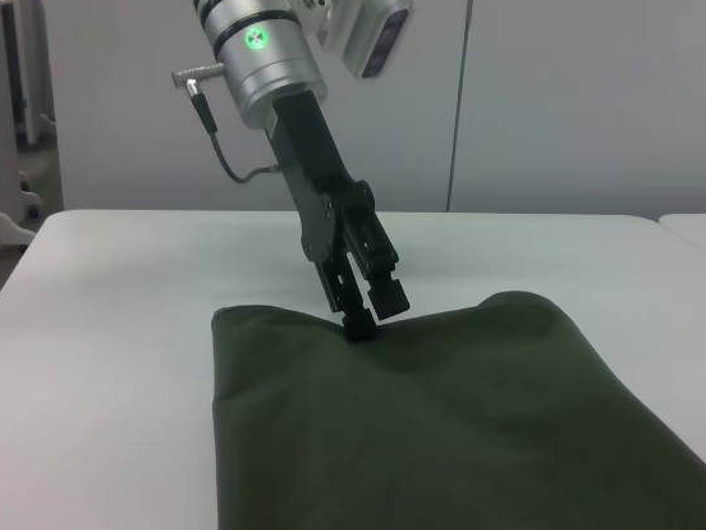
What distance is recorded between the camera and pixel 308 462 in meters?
0.368

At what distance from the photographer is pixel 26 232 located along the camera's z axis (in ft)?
8.537

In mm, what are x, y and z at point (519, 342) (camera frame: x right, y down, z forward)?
(107, 50, 494)

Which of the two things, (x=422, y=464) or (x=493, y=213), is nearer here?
(x=422, y=464)

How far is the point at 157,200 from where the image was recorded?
81.2cm

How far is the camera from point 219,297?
1.866 feet

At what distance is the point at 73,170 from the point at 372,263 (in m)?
0.454

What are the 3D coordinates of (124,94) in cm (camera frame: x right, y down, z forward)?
(-22.2, -16.6, 77.0)

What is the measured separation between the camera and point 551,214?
2.648 feet

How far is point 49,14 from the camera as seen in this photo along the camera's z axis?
733 mm

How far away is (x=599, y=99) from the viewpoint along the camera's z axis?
825mm

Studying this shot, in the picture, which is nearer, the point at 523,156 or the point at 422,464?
the point at 422,464

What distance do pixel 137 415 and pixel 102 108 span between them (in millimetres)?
442

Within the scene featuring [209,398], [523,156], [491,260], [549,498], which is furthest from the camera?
[523,156]

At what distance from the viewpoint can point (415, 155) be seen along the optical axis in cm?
82.8

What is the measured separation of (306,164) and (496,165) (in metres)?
0.406

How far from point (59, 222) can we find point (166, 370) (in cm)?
29.2

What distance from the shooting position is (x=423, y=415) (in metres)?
0.412

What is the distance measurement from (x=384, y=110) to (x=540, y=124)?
0.170m

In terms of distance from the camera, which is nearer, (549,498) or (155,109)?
(549,498)

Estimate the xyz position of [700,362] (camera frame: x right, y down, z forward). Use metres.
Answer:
(0.228, 0.064, 0.503)

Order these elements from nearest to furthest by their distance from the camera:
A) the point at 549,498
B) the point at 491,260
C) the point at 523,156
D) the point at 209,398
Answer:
the point at 549,498
the point at 209,398
the point at 491,260
the point at 523,156

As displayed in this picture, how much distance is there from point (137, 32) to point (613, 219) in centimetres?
50.5
